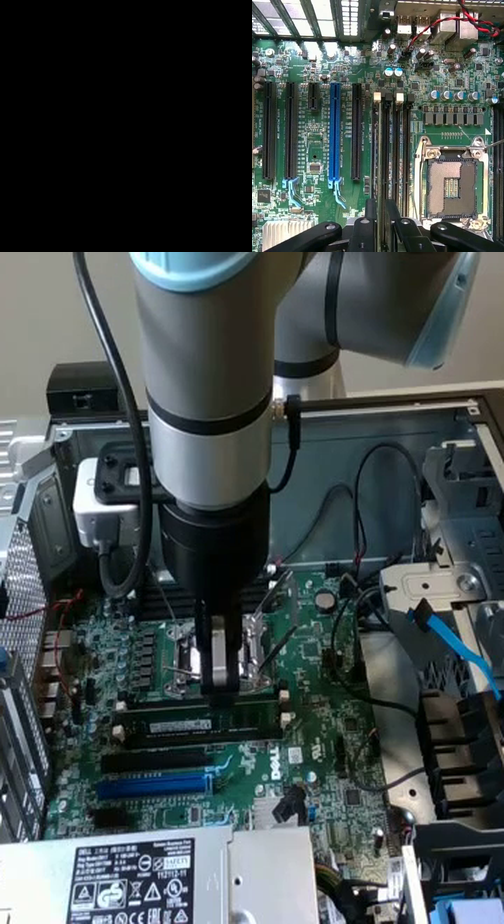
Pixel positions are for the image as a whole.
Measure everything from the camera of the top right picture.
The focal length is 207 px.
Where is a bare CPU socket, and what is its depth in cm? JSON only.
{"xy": [452, 183], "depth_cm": 20.7}
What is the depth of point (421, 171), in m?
0.199
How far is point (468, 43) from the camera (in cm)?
19.2
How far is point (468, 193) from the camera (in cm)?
20.7
